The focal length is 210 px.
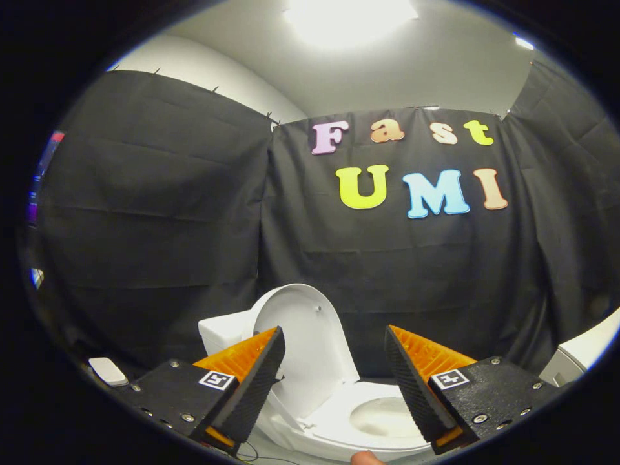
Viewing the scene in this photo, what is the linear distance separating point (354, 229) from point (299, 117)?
232.6cm

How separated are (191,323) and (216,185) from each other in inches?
34.02

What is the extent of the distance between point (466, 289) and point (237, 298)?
1.253 metres

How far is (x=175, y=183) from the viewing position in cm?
90.0

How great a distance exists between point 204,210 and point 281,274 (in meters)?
0.607

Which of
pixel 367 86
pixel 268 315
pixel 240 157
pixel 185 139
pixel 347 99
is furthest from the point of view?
pixel 347 99

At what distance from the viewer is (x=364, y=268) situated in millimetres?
1091

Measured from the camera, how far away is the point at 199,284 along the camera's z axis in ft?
3.105

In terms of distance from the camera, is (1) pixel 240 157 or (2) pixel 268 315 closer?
(2) pixel 268 315

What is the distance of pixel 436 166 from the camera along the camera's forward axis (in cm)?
107.7

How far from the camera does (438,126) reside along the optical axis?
113.3cm

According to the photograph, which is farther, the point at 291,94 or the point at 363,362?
the point at 291,94

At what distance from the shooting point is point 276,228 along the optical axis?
1315mm

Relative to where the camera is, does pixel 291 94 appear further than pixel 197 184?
Yes

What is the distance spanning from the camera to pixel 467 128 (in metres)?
1.027

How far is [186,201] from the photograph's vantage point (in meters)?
0.952

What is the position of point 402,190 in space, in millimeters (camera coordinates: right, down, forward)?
(532, -286, 1129)

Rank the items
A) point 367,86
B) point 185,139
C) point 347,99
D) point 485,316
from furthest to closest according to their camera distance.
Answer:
point 347,99, point 367,86, point 185,139, point 485,316

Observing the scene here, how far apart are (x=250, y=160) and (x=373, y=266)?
1.121 metres

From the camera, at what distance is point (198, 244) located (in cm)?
98.2

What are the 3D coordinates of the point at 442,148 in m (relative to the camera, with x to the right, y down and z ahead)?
(0.836, -0.651, 1.089)

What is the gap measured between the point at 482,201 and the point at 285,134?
59.25 inches

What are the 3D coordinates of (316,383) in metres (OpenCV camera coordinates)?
(-0.002, 0.452, 0.418)
